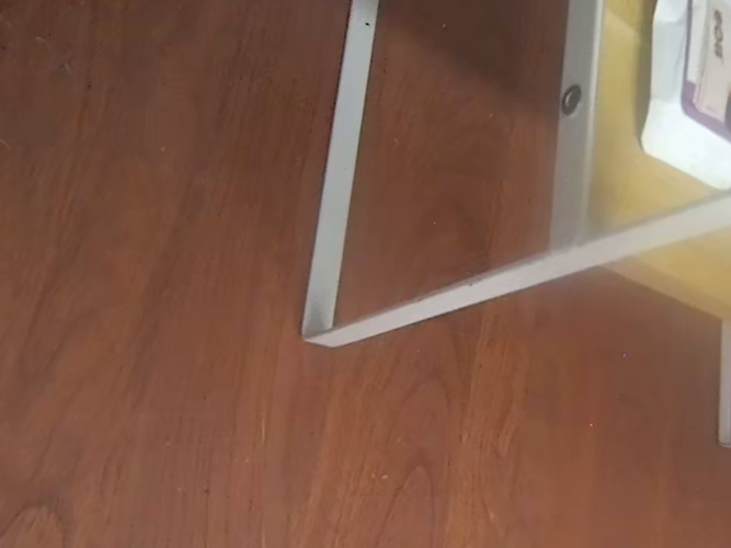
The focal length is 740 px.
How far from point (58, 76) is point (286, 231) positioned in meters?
0.09

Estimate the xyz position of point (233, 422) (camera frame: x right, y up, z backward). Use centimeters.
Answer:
(-4.4, -5.2, -29.0)

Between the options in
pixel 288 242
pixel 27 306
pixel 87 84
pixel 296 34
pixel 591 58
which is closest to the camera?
pixel 591 58

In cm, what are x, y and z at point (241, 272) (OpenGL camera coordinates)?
(-4.2, 0.0, -30.2)

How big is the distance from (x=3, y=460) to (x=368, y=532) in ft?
0.41

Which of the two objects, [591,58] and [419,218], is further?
[419,218]

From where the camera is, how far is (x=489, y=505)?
1.103 ft

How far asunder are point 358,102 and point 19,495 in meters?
0.19

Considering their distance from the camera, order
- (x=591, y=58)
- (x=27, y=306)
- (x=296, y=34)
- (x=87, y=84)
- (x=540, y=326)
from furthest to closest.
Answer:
(x=540, y=326) → (x=296, y=34) → (x=87, y=84) → (x=27, y=306) → (x=591, y=58)

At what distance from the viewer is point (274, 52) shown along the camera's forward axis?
1.070 feet

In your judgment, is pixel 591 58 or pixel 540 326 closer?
pixel 591 58

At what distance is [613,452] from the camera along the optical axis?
0.38 meters

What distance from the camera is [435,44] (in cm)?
36.8

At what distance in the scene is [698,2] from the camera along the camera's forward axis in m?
0.19

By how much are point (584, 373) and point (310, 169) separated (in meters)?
0.17

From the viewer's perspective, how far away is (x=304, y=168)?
0.32 m

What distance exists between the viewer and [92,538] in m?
0.27

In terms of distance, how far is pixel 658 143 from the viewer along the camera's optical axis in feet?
0.60

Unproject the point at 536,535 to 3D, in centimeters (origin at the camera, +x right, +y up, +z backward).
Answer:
(8.4, -12.0, -34.7)

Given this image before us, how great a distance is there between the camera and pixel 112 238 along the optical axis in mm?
285

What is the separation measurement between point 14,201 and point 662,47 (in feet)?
0.68

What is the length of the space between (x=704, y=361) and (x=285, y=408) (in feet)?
0.90
